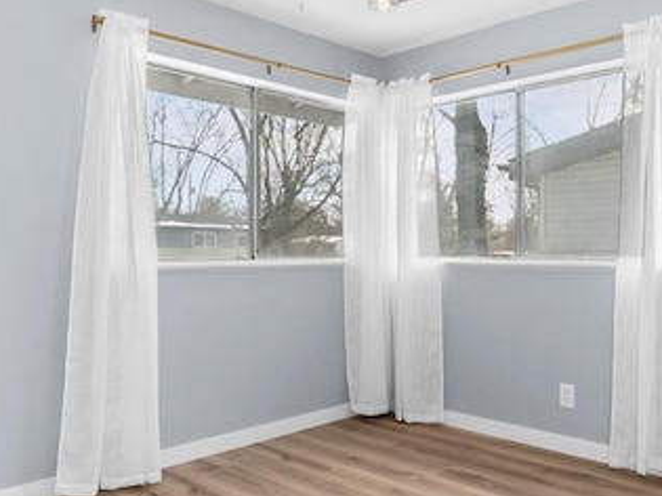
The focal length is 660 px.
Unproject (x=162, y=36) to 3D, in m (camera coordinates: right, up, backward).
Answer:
(-0.82, 1.04, -3.34)

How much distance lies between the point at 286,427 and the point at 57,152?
2.01 metres

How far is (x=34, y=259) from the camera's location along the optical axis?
9.72 feet

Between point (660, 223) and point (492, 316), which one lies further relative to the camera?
point (492, 316)

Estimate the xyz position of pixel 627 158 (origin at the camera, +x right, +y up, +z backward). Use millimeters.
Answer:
(1464, 439, -3220)

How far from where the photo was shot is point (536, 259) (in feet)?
12.3

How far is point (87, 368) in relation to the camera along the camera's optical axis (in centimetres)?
298

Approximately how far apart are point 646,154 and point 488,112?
3.63ft

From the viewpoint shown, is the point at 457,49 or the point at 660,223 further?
the point at 457,49

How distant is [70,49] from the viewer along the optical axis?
10.1 ft

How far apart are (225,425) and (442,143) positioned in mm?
2161

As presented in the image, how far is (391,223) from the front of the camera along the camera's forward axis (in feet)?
14.1

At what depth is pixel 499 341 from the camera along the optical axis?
152 inches

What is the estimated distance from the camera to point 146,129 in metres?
3.19

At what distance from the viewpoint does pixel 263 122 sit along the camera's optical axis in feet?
13.1

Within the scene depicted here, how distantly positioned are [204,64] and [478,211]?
5.94 feet

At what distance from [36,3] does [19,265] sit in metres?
1.15

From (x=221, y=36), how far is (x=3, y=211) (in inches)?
59.4

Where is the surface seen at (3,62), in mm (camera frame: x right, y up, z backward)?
(-1381, 785, -2887)

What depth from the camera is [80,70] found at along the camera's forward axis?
3.12m
